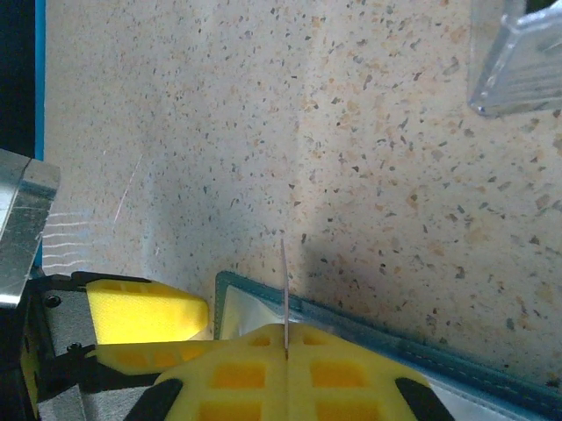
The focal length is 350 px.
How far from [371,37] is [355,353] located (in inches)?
3.92

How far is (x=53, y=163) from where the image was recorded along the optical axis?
0.417 meters

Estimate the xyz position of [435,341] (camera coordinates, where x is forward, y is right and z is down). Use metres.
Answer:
(0.103, 0.046, 0.039)

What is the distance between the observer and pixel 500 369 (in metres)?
0.091

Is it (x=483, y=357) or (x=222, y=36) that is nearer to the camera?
(x=483, y=357)

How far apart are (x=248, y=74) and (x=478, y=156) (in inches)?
4.19

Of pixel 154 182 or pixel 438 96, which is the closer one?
pixel 438 96

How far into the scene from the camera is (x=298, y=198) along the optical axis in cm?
14.0

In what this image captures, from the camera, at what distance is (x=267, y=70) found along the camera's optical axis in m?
0.149

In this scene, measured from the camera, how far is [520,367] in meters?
0.088

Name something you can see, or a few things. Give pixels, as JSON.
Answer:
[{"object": "clear case", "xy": [518, 61]}]

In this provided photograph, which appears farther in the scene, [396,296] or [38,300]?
[38,300]

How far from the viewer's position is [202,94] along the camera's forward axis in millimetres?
185

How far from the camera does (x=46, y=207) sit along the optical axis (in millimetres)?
110

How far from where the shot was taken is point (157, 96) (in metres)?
0.221

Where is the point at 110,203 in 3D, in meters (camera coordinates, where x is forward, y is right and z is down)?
(0.286, -0.144, -0.009)

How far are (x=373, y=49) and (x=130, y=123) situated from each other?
0.198 meters

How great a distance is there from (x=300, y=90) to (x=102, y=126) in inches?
8.95
